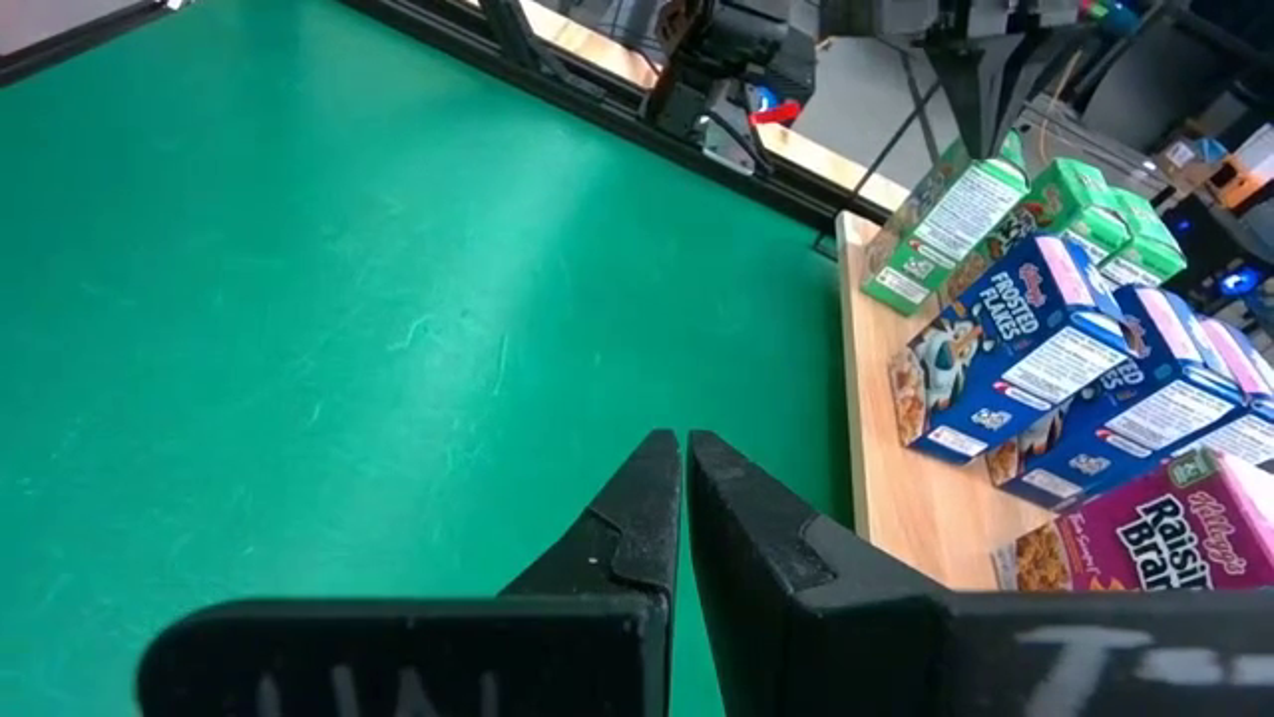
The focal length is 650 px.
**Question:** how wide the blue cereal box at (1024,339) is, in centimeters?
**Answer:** 8.0 centimeters

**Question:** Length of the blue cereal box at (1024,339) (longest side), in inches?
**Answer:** 5.0 inches

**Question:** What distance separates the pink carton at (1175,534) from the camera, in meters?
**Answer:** 0.266 meters

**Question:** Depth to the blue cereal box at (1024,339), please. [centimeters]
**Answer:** 32.2 centimeters

